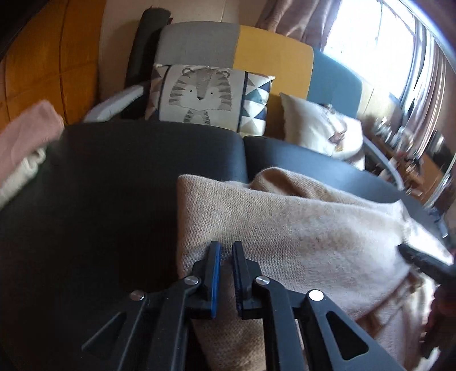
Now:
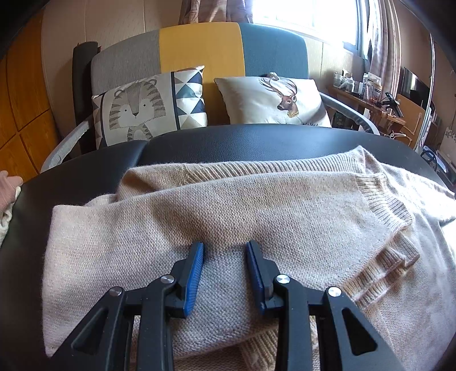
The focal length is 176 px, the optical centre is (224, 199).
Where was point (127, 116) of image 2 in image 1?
[191, 97]
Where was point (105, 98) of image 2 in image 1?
[170, 71]
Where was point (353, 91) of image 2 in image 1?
[387, 141]
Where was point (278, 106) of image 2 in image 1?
[329, 139]
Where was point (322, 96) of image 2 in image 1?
[364, 140]
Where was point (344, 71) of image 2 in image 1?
[384, 120]
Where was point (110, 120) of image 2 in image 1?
[171, 94]
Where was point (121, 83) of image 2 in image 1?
[189, 62]
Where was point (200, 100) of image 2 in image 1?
[264, 108]
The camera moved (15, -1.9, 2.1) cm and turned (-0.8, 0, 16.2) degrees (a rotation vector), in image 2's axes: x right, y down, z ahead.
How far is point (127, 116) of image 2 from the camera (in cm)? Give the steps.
Same point in image 1: (191, 97)
Lens distortion: too large to triangulate
Depth ≈ 55.9 cm
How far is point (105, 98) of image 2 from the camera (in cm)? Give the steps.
Same point in image 1: (170, 71)
Lens distortion: too large to triangulate
Depth ≈ 52.3 cm
